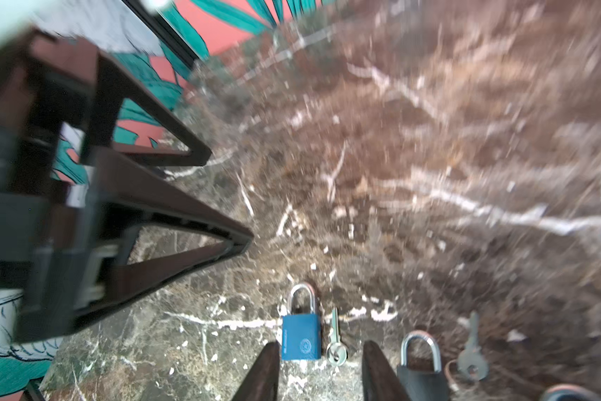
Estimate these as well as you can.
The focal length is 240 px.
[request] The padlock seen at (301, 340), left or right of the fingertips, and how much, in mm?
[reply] Left by 13 mm.
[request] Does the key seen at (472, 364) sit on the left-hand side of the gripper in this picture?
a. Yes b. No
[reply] b
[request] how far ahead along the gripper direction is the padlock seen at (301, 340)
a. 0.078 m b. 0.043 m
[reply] a
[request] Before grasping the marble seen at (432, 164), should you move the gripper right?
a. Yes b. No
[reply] a
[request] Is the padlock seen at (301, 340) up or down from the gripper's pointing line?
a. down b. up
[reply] a
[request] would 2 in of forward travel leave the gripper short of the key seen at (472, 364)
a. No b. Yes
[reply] a
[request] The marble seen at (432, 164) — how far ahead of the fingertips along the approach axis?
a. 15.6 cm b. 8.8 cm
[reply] a
